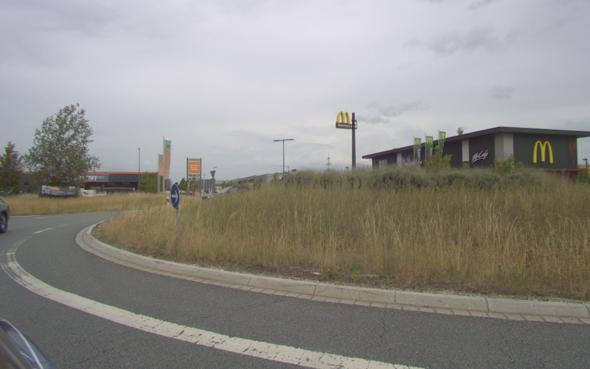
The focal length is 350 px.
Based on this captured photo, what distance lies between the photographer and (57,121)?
39.1m

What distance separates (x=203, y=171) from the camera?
67.2 m

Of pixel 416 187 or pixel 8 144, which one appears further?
pixel 8 144

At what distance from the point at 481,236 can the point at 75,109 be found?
44.5 metres

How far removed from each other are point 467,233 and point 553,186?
673 centimetres

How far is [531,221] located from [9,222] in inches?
605

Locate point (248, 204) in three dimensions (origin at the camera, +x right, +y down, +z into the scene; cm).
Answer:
(-143, 61, 1103)

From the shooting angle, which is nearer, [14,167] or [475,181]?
[475,181]

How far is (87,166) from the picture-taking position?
41282 mm

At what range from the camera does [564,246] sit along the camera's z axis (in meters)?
5.71

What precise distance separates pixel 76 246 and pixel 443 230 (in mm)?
8269

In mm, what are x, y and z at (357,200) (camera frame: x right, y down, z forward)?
(1915, 472, 10494)

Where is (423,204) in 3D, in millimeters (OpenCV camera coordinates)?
(3465, 528, 9245)

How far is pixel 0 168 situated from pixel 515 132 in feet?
202

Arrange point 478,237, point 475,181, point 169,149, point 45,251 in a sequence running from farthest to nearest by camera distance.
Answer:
point 169,149 → point 475,181 → point 45,251 → point 478,237

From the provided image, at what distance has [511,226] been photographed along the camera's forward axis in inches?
279

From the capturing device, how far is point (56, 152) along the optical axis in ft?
123

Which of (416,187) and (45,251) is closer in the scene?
(45,251)

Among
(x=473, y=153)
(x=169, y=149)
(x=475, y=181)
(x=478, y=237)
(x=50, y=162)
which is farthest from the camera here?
(x=169, y=149)

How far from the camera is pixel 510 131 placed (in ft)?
145

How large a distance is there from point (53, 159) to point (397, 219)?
40.6 metres

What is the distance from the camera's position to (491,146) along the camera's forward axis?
47564mm

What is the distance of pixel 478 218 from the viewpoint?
785 cm
